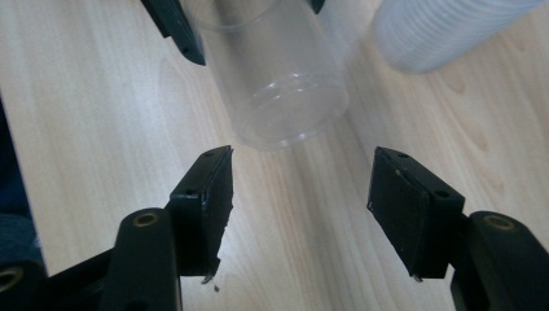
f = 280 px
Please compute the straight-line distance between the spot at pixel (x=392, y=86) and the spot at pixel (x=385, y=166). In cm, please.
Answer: 16.2 centimeters
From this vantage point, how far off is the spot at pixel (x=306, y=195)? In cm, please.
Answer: 21.8 centimeters
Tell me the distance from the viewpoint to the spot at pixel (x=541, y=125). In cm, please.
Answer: 23.1 centimeters
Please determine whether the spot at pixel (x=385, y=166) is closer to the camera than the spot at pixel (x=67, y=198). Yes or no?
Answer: yes
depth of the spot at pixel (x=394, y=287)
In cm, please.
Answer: 21.5 centimeters
